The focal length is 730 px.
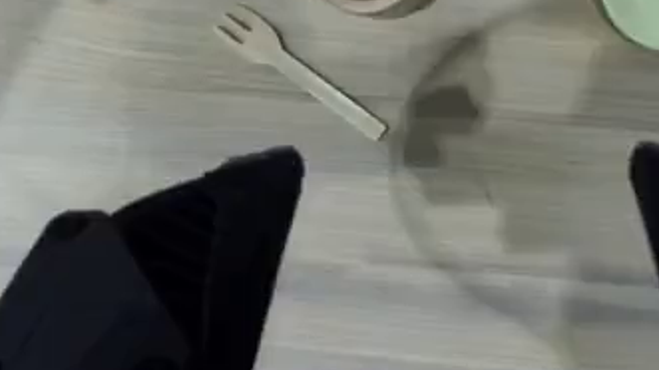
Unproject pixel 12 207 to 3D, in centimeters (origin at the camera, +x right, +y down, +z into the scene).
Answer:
(-18.3, 1.2, 47.5)

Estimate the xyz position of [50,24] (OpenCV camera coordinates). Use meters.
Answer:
(-0.158, -0.094, 0.449)

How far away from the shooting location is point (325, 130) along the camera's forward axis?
42.3 centimetres

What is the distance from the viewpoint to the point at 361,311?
17.25 inches

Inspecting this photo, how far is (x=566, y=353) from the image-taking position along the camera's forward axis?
0.415 meters

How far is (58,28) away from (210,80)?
9.3 centimetres

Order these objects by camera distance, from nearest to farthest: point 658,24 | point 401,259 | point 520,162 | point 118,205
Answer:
point 658,24, point 520,162, point 401,259, point 118,205

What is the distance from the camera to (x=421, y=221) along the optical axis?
16.55 inches

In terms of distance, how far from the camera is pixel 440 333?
0.430 meters

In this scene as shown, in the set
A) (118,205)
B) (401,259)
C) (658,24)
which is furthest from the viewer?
(118,205)

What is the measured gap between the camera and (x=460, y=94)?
40.1cm

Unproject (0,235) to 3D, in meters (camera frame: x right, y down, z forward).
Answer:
(-0.191, 0.028, 0.480)

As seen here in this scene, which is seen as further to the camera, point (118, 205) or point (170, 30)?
point (118, 205)

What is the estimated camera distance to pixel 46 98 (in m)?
0.457

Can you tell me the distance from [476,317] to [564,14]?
18.1 cm

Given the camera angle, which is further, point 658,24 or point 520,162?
point 520,162

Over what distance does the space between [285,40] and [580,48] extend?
0.545 feet

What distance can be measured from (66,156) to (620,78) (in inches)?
12.72

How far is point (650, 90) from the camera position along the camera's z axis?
0.377 m

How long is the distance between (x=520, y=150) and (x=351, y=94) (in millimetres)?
101

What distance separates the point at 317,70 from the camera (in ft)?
1.371

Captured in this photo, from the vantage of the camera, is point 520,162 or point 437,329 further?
point 437,329

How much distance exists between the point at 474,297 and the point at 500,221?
4.7 cm
